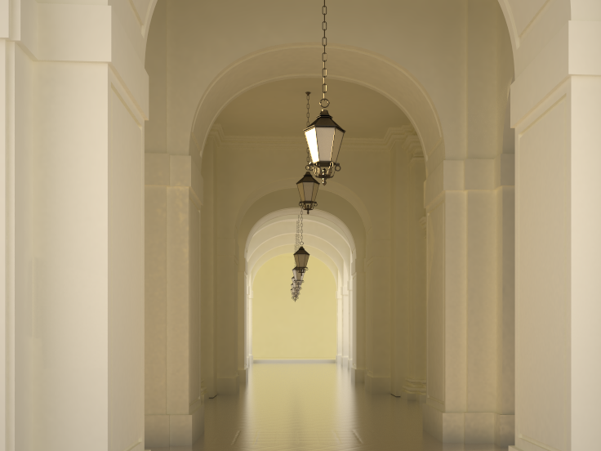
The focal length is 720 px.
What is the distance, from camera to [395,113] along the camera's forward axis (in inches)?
662

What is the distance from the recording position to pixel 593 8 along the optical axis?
5.90 metres

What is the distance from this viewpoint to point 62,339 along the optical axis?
5.42 metres

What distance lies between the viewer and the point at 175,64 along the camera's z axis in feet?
34.3

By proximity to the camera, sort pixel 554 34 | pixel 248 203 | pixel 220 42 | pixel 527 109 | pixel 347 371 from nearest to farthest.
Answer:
pixel 554 34 < pixel 527 109 < pixel 220 42 < pixel 248 203 < pixel 347 371

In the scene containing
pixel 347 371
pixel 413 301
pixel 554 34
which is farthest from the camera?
pixel 347 371

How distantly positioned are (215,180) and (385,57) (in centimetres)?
853

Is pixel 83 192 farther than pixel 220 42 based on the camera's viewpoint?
No

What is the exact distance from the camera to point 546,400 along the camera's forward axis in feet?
19.5

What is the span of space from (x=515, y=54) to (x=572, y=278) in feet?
8.71

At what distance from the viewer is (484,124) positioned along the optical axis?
10.3 m

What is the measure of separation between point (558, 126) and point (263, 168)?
523 inches

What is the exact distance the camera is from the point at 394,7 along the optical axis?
34.9ft

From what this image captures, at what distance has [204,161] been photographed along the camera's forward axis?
17929 millimetres

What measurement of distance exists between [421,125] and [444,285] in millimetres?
2716

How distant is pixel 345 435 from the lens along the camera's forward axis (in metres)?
10.5

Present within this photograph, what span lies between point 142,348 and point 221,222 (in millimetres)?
12069

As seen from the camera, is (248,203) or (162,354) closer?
(162,354)

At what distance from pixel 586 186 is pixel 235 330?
14144mm

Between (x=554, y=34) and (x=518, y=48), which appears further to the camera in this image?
(x=518, y=48)

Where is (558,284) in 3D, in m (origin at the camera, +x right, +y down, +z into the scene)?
(2.14, 0.48, 5.83)

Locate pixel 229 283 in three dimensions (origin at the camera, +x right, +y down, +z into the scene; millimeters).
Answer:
(-1834, 1484, 18475)

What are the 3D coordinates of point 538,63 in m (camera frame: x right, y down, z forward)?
(2.10, -1.42, 6.50)
